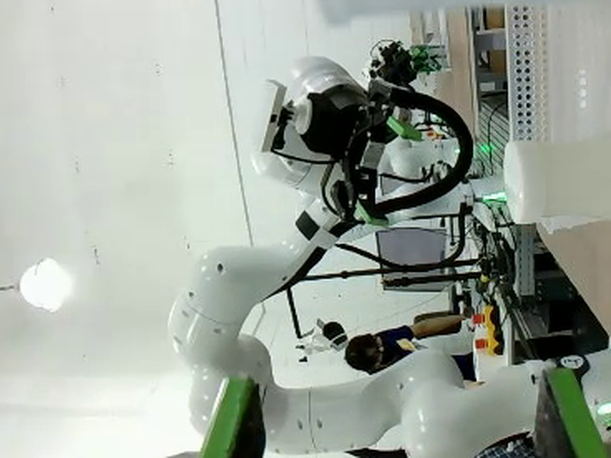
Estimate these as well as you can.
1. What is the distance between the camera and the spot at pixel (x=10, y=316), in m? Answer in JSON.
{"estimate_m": 4.58}
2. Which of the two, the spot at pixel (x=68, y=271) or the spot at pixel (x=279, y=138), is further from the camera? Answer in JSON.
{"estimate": "spot at pixel (x=68, y=271)"}
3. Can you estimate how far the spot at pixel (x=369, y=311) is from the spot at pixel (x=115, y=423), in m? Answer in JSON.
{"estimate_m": 1.85}
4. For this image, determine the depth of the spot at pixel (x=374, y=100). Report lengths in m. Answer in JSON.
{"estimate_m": 0.63}
